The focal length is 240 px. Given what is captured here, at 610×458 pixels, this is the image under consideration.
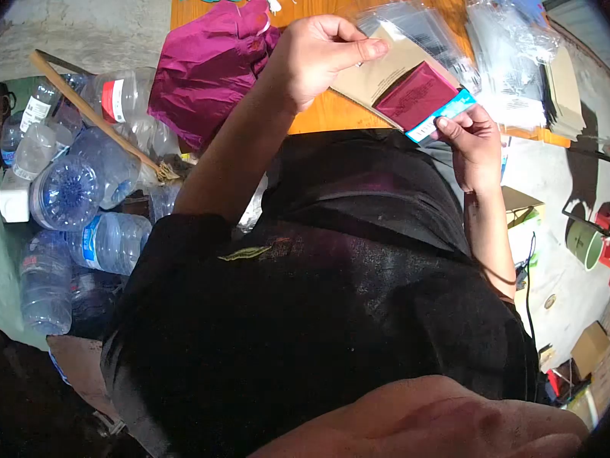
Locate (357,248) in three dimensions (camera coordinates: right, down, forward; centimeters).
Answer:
(5.0, 1.9, 22.2)

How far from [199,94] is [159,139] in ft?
2.707

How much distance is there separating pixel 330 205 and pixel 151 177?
0.967 m

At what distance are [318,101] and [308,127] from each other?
0.144 feet

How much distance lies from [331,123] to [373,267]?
227 millimetres

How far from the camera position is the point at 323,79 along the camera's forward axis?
0.630ft

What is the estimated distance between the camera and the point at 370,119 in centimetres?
31.5

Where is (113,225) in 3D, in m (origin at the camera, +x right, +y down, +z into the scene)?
(-0.808, -0.009, 0.746)

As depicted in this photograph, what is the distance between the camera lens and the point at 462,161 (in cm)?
24.9

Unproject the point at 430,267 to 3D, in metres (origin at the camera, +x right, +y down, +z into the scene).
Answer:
(0.133, 0.041, 0.219)

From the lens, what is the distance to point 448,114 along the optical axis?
0.231 m

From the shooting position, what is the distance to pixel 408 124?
0.268 metres

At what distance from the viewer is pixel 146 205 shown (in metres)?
0.949

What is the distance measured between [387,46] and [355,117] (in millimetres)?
154

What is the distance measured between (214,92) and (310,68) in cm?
23.4

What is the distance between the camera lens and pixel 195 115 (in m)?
0.354

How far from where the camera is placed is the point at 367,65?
20.9 cm

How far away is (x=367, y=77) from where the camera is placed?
0.224 m
